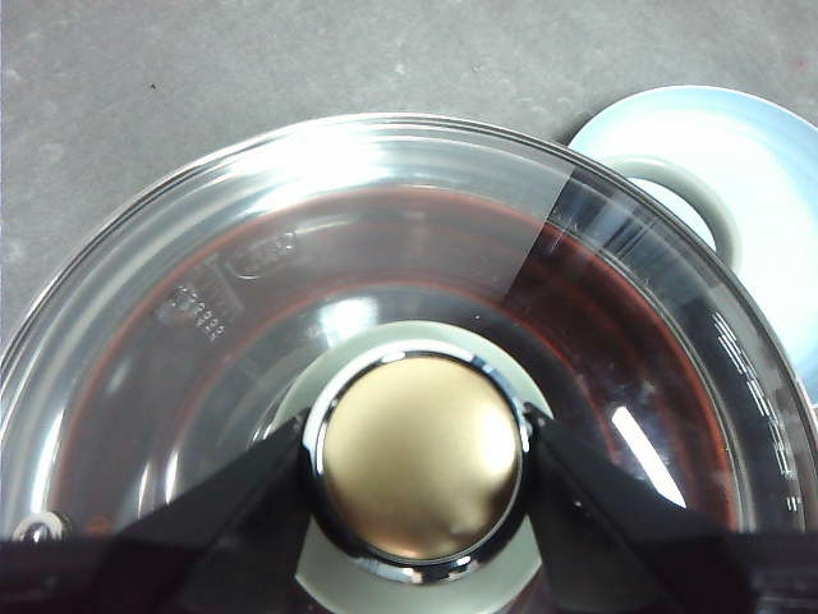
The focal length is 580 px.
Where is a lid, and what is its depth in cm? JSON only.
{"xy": [262, 265], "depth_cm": 20.8}
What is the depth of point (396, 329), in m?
0.145
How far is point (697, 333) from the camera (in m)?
0.191
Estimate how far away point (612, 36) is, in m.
0.397
